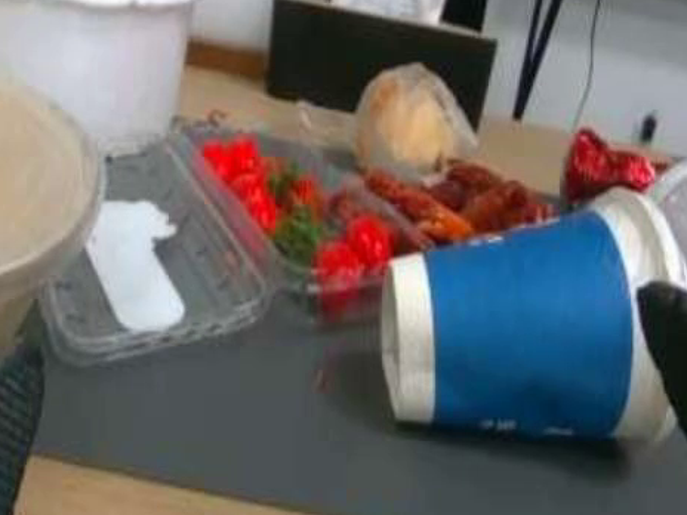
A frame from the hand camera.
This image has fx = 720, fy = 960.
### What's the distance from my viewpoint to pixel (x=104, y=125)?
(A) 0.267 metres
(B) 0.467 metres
B

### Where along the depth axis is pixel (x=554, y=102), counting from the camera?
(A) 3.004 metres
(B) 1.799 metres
A

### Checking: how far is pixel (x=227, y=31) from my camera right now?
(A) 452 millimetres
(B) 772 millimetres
B

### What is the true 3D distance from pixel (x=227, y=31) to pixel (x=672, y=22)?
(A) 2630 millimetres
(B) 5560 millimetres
A

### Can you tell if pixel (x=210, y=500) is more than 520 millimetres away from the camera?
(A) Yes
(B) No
B

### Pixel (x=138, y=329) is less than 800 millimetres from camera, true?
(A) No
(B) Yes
B

